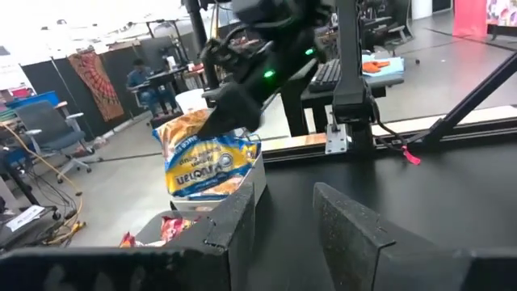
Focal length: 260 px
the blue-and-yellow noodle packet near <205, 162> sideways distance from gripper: left: 11 cm
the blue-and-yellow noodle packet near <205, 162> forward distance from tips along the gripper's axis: 33 cm
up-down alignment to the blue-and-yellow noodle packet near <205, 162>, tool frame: down: 12 cm
